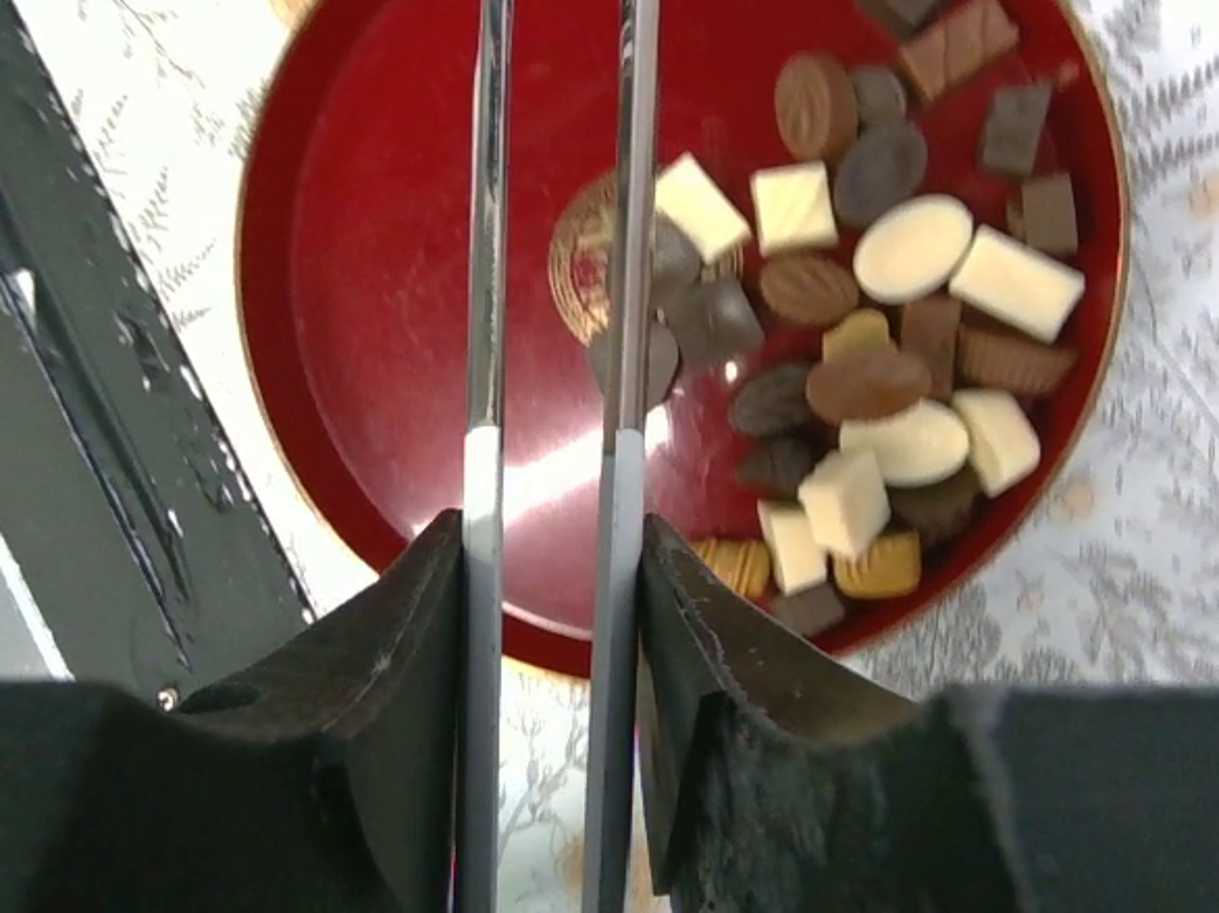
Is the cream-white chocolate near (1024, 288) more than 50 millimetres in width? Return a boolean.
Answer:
false
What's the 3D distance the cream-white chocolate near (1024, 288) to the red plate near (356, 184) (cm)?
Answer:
approx. 24.0 centimetres
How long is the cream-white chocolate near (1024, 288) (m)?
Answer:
approx. 0.036 metres
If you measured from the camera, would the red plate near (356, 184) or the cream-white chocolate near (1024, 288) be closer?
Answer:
the cream-white chocolate
